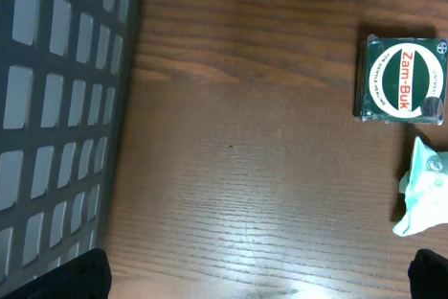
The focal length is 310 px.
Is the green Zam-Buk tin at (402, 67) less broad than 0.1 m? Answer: Yes
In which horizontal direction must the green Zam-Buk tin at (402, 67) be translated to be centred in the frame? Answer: left
